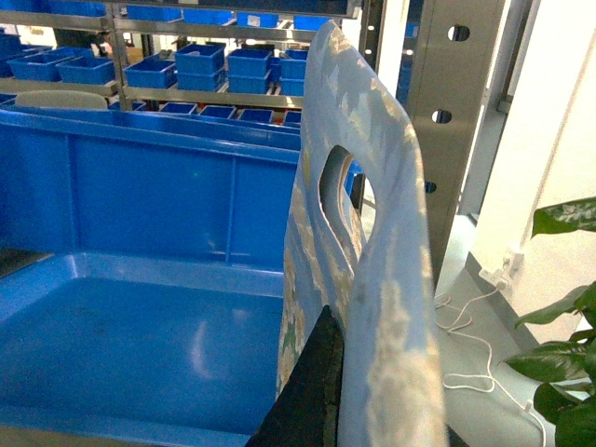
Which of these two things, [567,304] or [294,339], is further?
[567,304]

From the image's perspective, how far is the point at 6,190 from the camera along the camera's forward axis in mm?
440

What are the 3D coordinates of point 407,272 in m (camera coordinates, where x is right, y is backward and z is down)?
(0.017, -0.063, 0.007)

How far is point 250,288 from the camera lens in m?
0.465

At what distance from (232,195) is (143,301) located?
0.525ft

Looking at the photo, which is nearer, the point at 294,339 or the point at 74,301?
the point at 294,339

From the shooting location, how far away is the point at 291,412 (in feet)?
0.210

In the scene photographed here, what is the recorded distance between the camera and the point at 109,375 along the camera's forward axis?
1.093ft

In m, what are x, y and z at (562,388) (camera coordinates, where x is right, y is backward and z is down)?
(0.703, -1.036, 0.429)

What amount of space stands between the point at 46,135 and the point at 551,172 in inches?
52.92

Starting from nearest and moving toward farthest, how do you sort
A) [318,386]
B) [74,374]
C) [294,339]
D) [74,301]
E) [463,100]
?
[318,386]
[294,339]
[463,100]
[74,374]
[74,301]

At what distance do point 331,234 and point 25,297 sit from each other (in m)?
0.429

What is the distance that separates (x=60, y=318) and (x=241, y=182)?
0.236 metres

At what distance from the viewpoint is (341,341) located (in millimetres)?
80

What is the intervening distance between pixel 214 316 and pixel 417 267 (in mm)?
395

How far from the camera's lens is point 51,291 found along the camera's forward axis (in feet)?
1.386

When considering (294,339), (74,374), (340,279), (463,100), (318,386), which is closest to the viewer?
(318,386)

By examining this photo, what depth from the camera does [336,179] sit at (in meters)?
0.103

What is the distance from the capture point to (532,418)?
1.337 meters

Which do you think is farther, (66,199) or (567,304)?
(567,304)

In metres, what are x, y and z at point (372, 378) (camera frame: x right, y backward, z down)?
(0.010, -0.061, 0.024)

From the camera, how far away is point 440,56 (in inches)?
9.16

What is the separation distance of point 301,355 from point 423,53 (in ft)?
0.721
